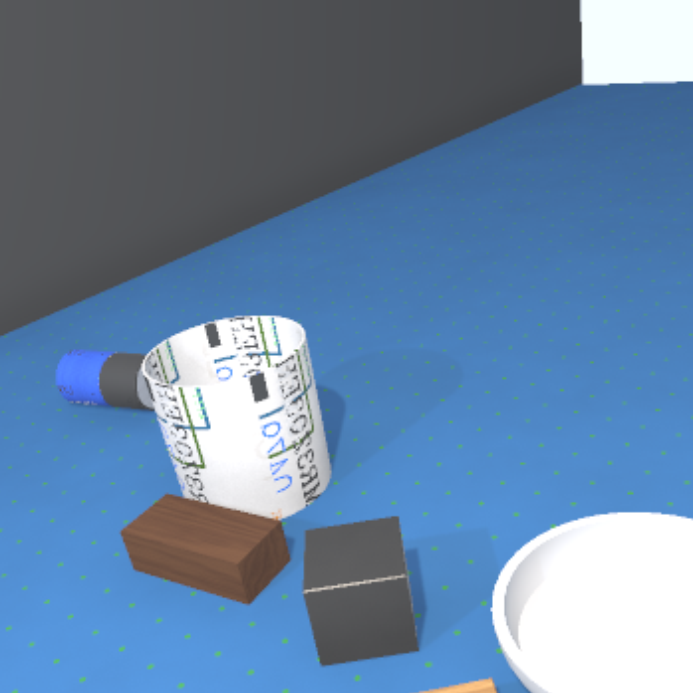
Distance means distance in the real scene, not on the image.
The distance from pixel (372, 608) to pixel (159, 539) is 0.11 metres.
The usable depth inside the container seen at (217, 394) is 0.07 metres.
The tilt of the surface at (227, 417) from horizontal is 89 deg.
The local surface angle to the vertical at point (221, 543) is 90 deg.
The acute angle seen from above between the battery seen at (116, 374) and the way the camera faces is 59 deg.
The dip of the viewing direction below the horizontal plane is 24 deg.
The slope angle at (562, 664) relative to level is 0 deg.
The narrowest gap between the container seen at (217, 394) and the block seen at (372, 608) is 0.06 metres.
